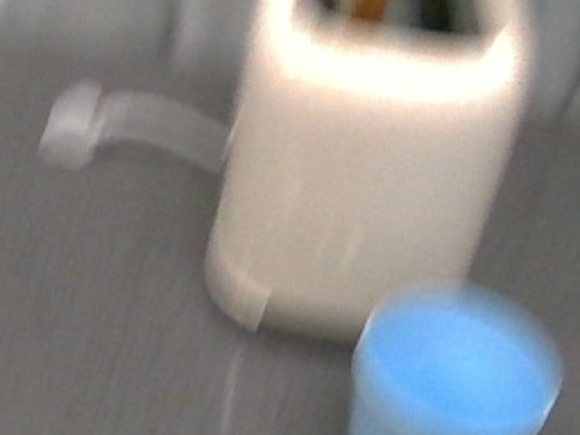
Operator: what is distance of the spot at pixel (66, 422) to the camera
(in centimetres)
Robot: Approximately 41.9 cm
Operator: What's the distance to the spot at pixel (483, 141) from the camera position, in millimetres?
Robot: Approximately 421 mm
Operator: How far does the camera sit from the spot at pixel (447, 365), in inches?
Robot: Approximately 16.7 in
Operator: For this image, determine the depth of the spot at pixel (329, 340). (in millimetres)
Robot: Approximately 489 mm
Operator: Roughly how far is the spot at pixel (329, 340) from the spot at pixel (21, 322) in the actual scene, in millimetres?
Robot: Approximately 164 mm
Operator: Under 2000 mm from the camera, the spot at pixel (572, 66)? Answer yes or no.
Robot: Yes
